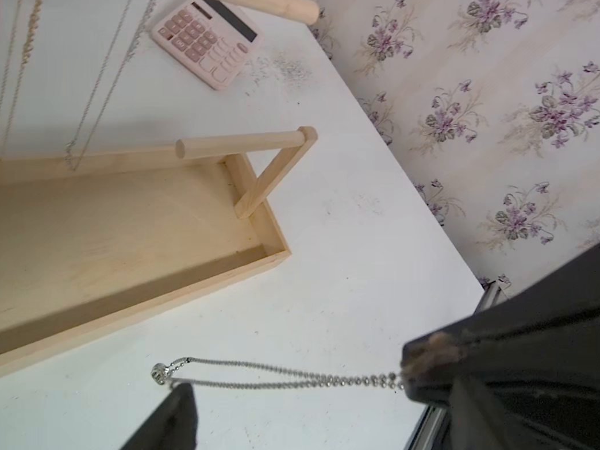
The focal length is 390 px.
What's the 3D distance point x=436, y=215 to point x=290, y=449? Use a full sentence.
Taking depth into account, point x=436, y=215 and point x=290, y=449 are 0.585 m apart.
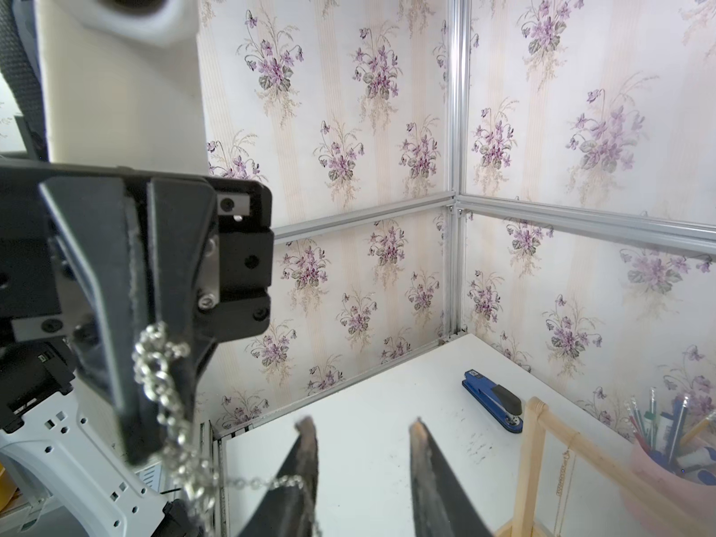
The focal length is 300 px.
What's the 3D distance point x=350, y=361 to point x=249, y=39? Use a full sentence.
Taking depth into account, point x=350, y=361 and point x=249, y=39 are 0.727 m apart.
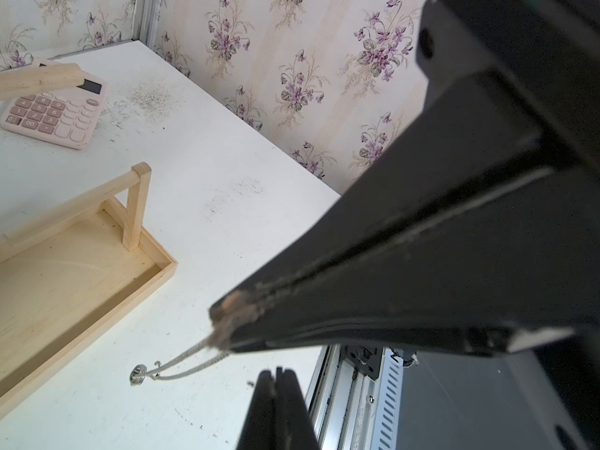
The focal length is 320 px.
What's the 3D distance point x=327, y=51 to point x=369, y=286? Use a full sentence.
Taking depth into account, point x=327, y=51 and point x=369, y=286 are 0.714 m apart.
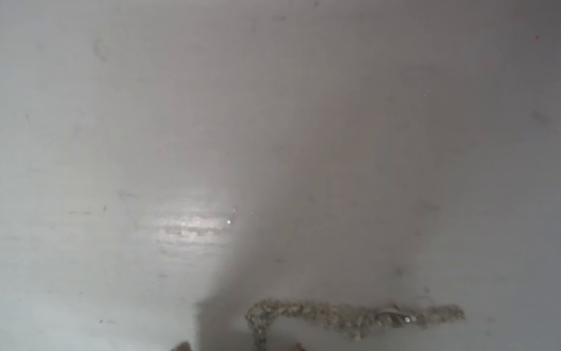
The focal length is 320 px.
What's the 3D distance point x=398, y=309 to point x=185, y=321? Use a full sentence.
Taking depth into account, point x=398, y=309 and point x=185, y=321 are 0.061 m apart.
